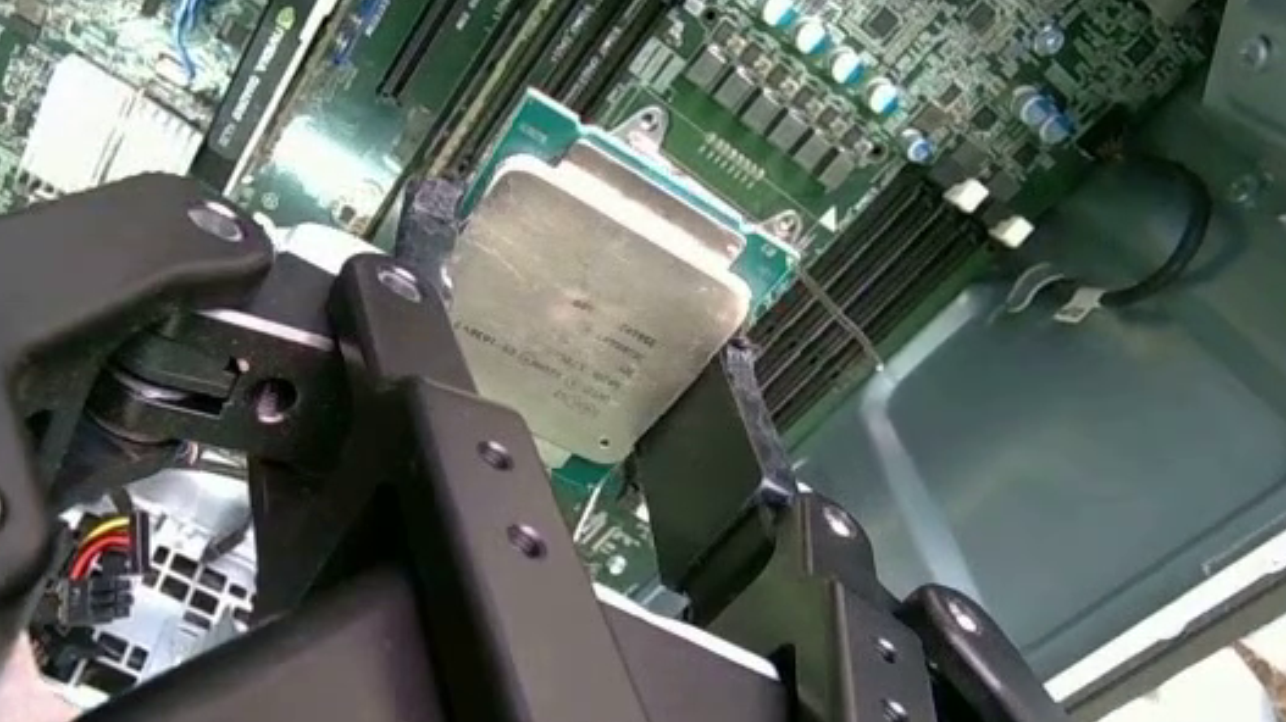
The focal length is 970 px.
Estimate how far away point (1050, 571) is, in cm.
23.8
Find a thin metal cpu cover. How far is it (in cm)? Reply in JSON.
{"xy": [596, 291], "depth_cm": 14.1}
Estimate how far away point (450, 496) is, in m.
0.081
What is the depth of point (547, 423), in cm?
15.7
